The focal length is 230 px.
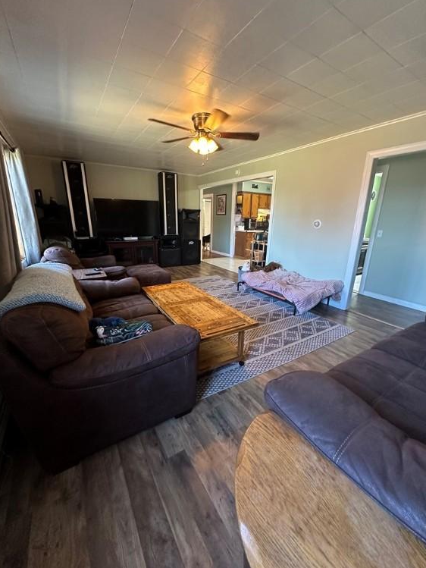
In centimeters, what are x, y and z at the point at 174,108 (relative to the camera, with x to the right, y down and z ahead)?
(-42, -193, 252)

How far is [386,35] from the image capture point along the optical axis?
4.81ft

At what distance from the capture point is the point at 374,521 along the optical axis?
0.53 metres

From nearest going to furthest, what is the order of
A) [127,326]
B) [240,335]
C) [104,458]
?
[104,458] → [127,326] → [240,335]

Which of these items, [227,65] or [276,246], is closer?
[227,65]

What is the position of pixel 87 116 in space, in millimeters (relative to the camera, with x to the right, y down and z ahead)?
(-1523, -2038, 2783)

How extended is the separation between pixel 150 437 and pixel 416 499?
1.35 meters

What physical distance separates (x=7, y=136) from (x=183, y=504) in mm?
4429

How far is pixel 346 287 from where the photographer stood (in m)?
3.44

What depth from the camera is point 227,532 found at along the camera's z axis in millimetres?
1035

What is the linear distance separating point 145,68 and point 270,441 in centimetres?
261

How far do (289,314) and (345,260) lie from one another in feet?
3.99

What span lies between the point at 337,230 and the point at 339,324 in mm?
1434

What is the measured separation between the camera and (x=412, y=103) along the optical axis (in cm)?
230

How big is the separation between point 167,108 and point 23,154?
144 inches

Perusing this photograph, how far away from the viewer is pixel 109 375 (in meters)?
1.18

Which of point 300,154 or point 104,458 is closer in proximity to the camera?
point 104,458

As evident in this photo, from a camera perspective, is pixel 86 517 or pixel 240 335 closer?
pixel 86 517

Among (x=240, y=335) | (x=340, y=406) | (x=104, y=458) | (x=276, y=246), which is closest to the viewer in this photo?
(x=340, y=406)

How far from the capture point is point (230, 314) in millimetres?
2087

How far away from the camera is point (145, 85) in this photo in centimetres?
210

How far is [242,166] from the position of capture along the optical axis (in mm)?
5001

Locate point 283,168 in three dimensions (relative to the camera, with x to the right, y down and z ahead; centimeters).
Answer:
(127, -209, 414)
